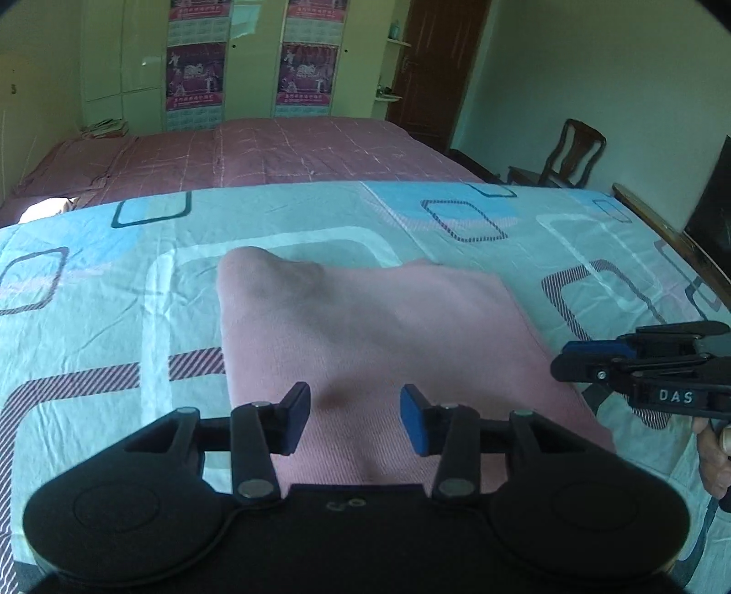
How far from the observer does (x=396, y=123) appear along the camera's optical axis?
2.742 m

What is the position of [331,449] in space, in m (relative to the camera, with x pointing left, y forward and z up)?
(0.013, 0.161, -0.070)

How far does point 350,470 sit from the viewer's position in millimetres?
153

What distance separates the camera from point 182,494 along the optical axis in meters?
0.052

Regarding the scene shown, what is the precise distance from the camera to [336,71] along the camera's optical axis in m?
1.918

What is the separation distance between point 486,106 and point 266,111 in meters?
2.112

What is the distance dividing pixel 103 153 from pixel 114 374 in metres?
1.521

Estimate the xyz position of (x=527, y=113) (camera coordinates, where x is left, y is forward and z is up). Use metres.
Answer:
(-1.445, 2.307, 1.678)

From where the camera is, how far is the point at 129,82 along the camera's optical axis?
1.386 meters

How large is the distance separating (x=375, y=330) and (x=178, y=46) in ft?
7.413

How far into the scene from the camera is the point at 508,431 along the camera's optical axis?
0.294 feet

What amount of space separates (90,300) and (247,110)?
215.4 centimetres

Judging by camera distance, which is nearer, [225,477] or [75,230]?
[225,477]

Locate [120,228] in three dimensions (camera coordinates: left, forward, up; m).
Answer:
(0.277, 0.318, 0.094)

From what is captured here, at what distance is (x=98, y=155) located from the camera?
3.520 ft

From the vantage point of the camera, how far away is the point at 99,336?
21.7cm

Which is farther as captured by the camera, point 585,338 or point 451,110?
point 451,110

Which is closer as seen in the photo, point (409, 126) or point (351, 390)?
point (351, 390)

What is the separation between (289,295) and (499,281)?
0.198m

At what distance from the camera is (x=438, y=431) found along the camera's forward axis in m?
0.106

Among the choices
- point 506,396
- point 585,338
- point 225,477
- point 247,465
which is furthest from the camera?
point 585,338

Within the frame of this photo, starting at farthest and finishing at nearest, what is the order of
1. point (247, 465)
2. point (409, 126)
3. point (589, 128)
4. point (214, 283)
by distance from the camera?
1. point (409, 126)
2. point (589, 128)
3. point (214, 283)
4. point (247, 465)

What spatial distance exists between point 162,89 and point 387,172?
5.446ft
